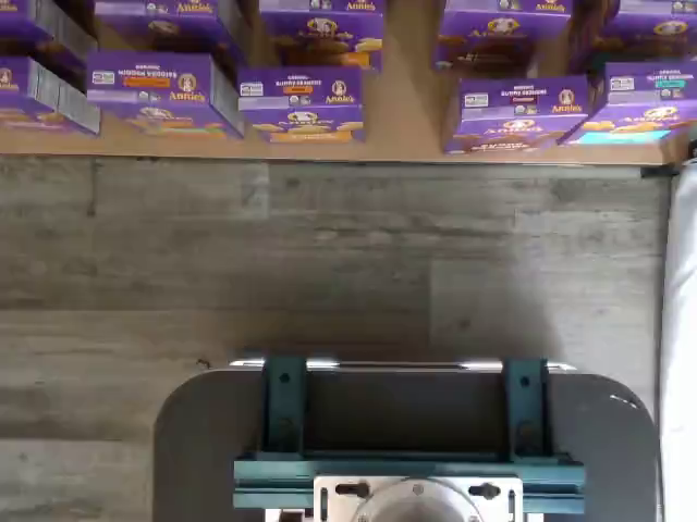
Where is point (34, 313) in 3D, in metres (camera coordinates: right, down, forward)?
(-0.498, 0.063, 1.018)

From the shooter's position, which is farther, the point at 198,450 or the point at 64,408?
the point at 64,408

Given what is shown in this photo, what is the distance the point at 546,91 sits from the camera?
704 mm

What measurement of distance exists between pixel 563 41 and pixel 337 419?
589 mm

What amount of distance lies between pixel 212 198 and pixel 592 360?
2.042 ft

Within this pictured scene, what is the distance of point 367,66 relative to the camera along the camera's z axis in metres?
0.880

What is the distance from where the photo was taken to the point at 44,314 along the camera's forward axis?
1.017m

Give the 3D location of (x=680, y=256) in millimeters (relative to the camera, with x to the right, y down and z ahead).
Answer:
(462, -24, 947)

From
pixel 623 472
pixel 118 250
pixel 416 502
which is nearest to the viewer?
pixel 416 502

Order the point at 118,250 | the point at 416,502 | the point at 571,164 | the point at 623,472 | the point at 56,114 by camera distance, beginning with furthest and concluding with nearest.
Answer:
1. the point at 118,250
2. the point at 571,164
3. the point at 56,114
4. the point at 623,472
5. the point at 416,502

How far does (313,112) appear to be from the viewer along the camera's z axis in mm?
740

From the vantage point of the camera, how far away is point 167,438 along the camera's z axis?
666mm

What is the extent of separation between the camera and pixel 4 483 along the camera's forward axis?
1.023 metres

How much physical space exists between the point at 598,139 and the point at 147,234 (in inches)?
26.16

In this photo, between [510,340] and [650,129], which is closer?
[650,129]

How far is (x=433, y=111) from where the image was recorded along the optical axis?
0.906 meters

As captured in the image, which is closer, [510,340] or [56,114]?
[56,114]

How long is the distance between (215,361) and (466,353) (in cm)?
38.4

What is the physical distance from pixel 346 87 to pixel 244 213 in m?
0.348

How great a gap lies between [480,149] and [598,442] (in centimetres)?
41.4

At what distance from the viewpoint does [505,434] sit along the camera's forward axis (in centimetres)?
64.0

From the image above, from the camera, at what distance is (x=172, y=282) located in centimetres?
100.7

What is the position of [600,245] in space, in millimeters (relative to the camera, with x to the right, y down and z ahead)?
(360, -41, 978)
